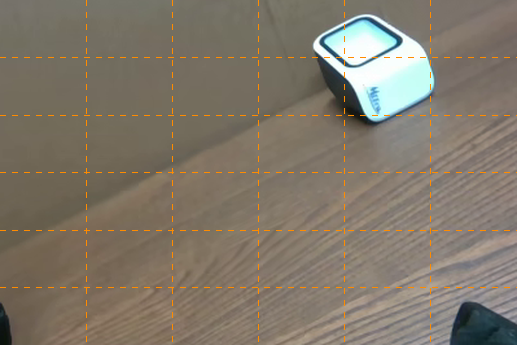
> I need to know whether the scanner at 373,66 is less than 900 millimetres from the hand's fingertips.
yes
